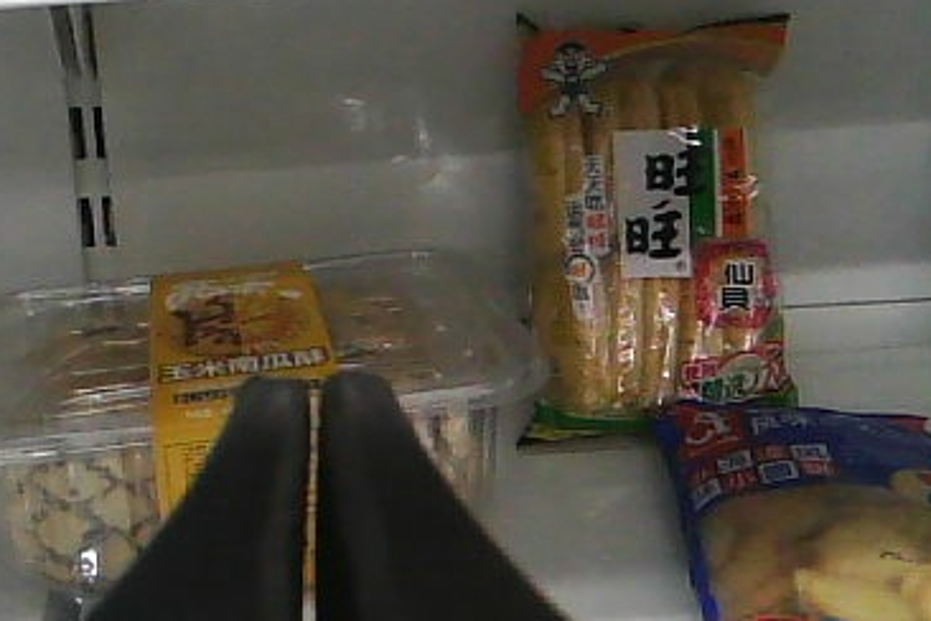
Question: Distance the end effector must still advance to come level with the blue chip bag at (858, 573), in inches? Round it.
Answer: About 10 in.

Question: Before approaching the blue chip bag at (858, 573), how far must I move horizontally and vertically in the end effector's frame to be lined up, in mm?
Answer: It's 191 mm right and 219 mm down in the gripper's frame.

